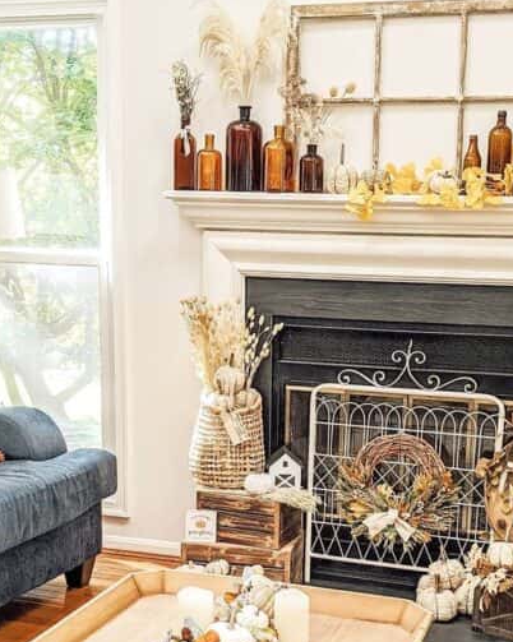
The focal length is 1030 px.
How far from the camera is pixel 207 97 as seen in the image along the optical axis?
12.7 feet

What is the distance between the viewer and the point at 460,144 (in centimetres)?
357

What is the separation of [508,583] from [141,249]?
1.85m

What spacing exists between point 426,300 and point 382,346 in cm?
24

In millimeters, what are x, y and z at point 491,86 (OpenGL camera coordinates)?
(799, 792, -3535)

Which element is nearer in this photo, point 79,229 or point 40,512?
point 40,512

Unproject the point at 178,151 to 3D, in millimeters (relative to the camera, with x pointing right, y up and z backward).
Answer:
(-284, 612, -3795)

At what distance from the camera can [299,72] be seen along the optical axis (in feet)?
12.3

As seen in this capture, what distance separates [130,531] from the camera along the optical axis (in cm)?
413

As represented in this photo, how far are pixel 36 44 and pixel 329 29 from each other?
1244 millimetres

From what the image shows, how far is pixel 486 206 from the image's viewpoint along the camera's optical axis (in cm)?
338

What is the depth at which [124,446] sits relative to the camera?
13.5 feet

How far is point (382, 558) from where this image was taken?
3.74 m

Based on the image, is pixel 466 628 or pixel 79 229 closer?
pixel 466 628

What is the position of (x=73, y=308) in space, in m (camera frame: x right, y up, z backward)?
(-0.75, 0.05, -4.24)

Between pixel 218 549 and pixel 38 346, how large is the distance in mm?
1306

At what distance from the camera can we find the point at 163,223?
13.0 feet

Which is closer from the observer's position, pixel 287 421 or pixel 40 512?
pixel 40 512

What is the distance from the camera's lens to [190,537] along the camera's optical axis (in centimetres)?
355

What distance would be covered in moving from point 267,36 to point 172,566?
6.55ft

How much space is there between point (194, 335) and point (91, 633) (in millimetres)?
1520
